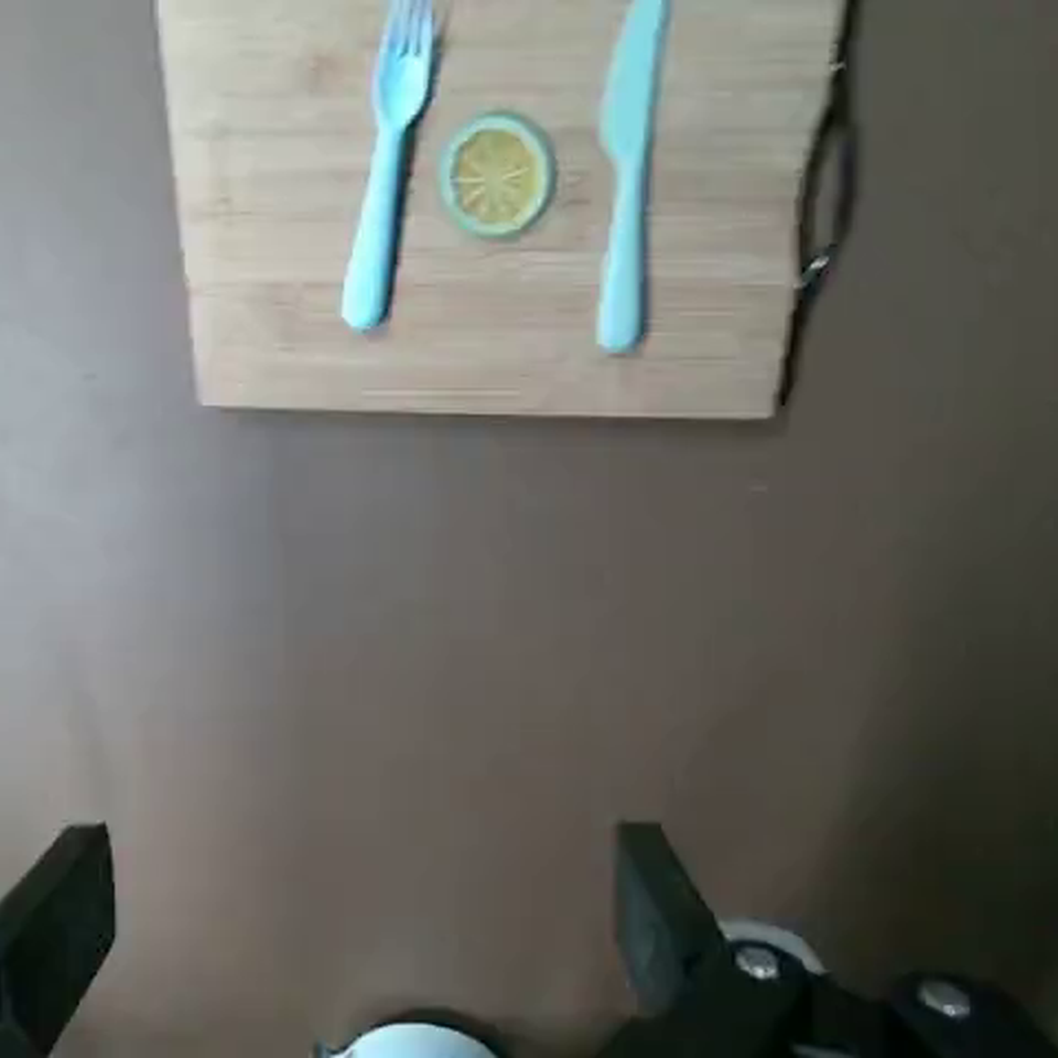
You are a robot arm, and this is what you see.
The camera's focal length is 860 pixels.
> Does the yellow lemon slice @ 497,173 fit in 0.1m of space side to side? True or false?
true
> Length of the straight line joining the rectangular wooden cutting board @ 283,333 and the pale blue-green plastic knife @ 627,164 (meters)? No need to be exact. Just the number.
0.21
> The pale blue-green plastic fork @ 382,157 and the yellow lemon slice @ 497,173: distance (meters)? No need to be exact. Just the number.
0.06
